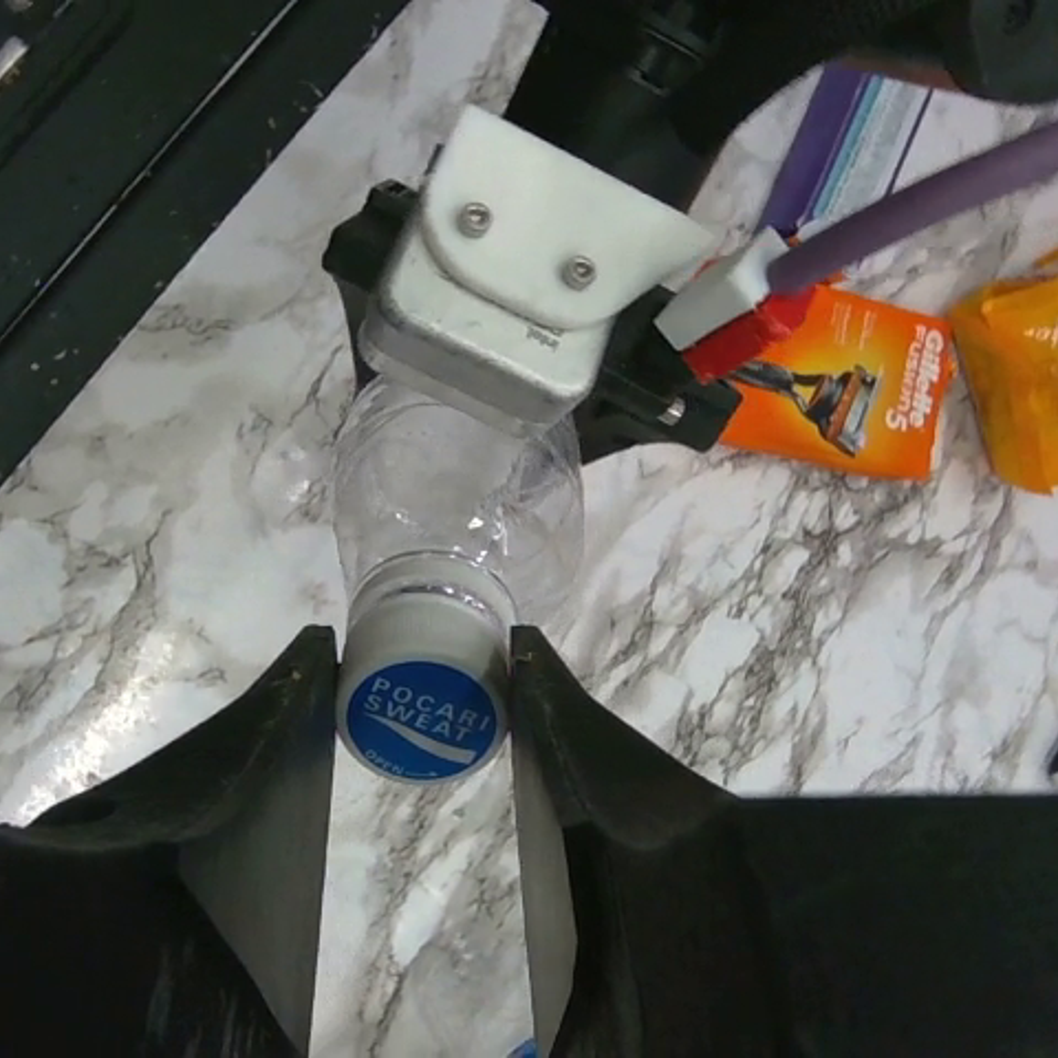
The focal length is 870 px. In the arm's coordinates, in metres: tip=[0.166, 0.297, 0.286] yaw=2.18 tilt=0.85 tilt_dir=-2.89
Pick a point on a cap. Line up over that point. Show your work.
Cap: at (422, 715)
Spot straight below the gripper: (424, 648)
Gap right in the image ~ -0.005 m
Gap up in the image ~ -0.007 m
Image right, in the arm's axes = (cos(yaw), sin(yaw)) = (cos(2.18), sin(2.18)) = (-0.572, 0.820)
Image up, in the arm's axes = (-sin(yaw), cos(yaw)) = (-0.820, -0.572)
Move = gap right * image right + gap up * image up = -0.005 * (-0.572, 0.820) + (-0.007) * (-0.820, -0.572) = (0.009, 0.000) m
Target = tip + move = (0.166, 0.297) + (0.009, 0.000) = (0.175, 0.297) m
Length of the move = sqrt(0.009**2 + 0.000**2) = 0.009 m
Lined up before moving (within 0.02 m)? 0.009 < 0.02, so yes
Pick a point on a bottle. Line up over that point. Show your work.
Bottle: at (457, 512)
Spot straight below the gripper: (424, 648)
Gap right in the image ~ 0.012 m
Gap up in the image ~ 0.022 m
Image right, in the arm's axes = (cos(yaw), sin(yaw)) = (cos(2.18), sin(2.18)) = (-0.572, 0.820)
Image up, in the arm's axes = (-sin(yaw), cos(yaw)) = (-0.820, -0.572)
Move = gap right * image right + gap up * image up = 0.012 * (-0.572, 0.820) + 0.022 * (-0.820, -0.572) = (-0.025, -0.003) m
Target = tip + move = (0.166, 0.297) + (-0.025, -0.003) = (0.141, 0.294) m
Length of the move = sqrt((-0.025)**2 + (-0.003)**2) = 0.025 m
Lined up before moving (within 0.02 m)? 0.025 >= 0.02, so no
